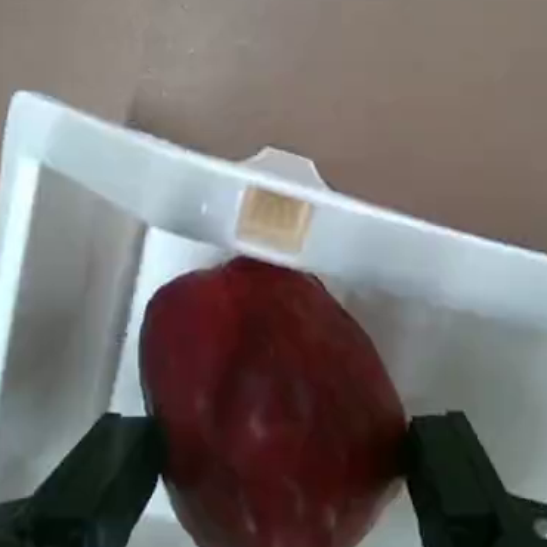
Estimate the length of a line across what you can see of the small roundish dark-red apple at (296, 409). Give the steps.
Actual span ≈ 5.4 cm
Edges: (167, 449), (391, 381)
Span in the image = √((391 − 167)² + (449 − 381)²) = 234 px
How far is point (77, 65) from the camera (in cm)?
17.9
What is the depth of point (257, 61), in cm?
18.2
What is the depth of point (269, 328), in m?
0.126
